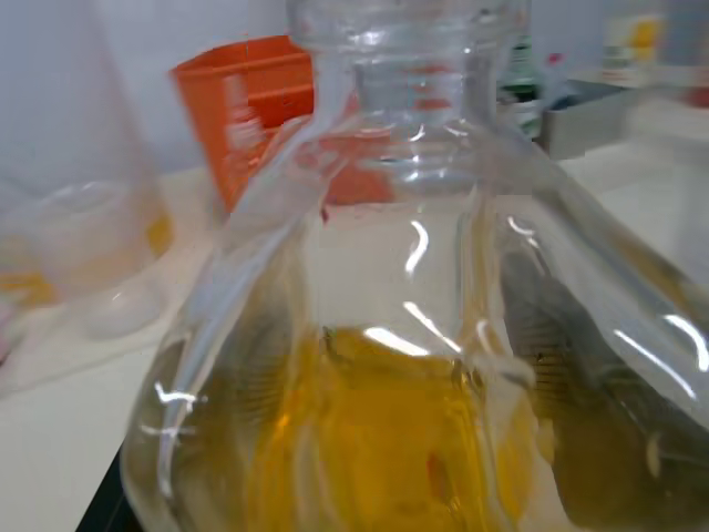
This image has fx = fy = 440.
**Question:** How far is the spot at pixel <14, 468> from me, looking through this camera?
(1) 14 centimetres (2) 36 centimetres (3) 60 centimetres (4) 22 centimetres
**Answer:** 4

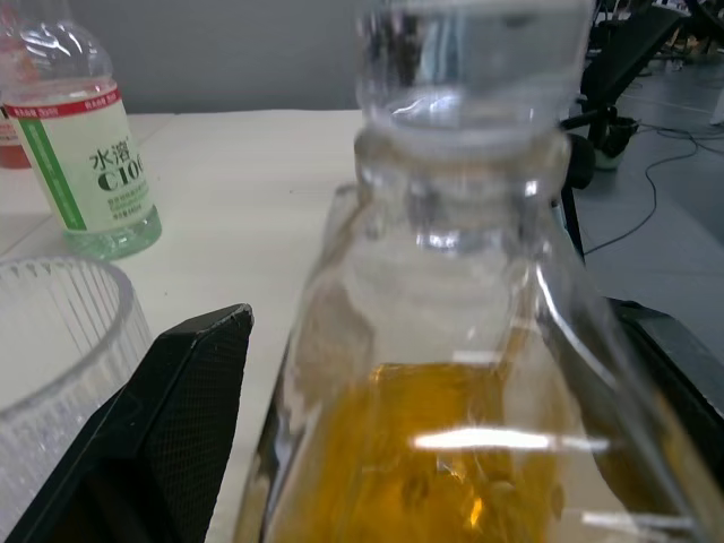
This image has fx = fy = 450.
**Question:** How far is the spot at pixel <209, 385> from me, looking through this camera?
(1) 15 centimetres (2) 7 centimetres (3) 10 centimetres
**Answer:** 2

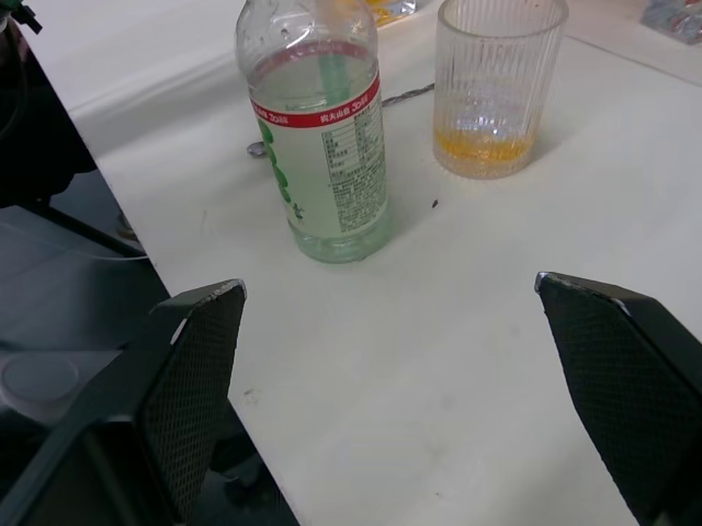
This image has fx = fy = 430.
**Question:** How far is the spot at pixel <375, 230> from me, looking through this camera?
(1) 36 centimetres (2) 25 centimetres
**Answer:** 2

